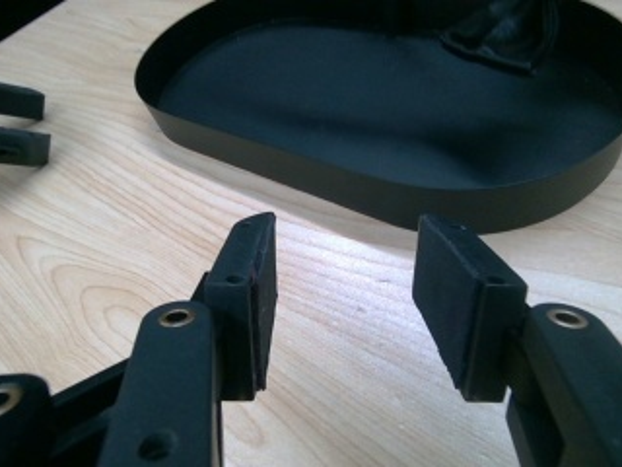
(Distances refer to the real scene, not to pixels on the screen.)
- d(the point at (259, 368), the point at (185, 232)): 154mm
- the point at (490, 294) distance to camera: 74mm
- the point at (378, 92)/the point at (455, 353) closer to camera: the point at (455, 353)
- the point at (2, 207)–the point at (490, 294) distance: 308mm
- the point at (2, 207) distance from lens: 274mm
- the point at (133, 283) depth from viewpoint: 209mm
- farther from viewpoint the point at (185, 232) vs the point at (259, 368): the point at (185, 232)
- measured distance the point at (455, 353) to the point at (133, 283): 171mm
